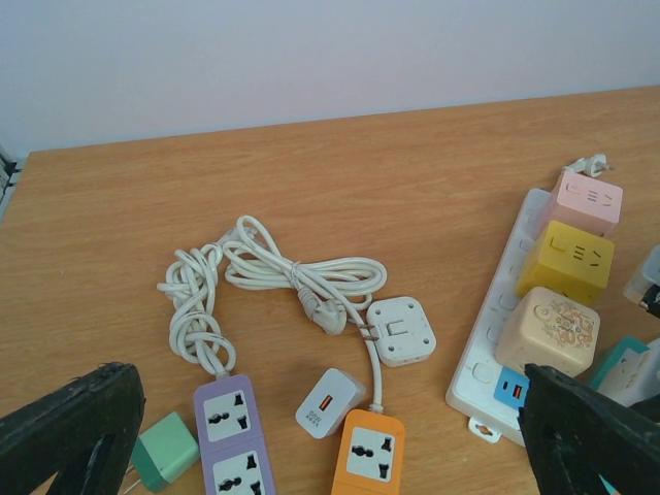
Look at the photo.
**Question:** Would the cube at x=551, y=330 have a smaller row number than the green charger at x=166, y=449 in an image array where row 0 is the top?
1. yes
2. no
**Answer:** 1. yes

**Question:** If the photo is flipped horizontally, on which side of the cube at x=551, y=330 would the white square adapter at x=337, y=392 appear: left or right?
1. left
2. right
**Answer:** 2. right

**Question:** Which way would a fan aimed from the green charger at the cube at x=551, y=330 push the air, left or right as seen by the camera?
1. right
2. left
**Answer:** 1. right

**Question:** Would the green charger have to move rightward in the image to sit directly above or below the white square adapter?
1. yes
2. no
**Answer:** 1. yes

